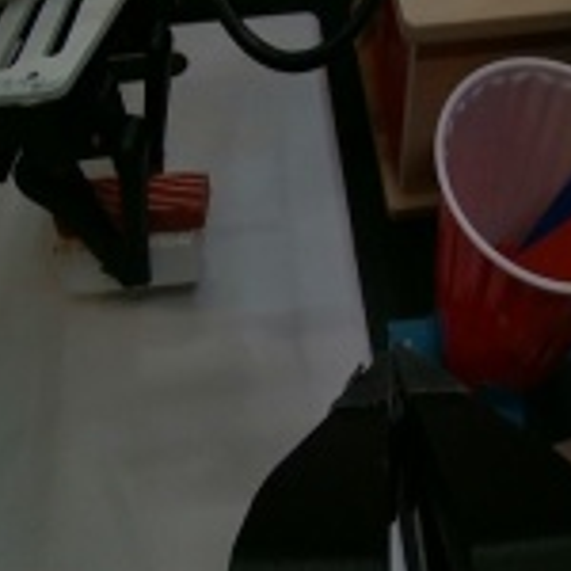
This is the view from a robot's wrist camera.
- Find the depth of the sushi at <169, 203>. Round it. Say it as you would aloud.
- Twelve inches.
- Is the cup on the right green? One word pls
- No
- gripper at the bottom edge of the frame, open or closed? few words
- It looks closed
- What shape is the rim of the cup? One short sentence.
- The rim of the cup is round.
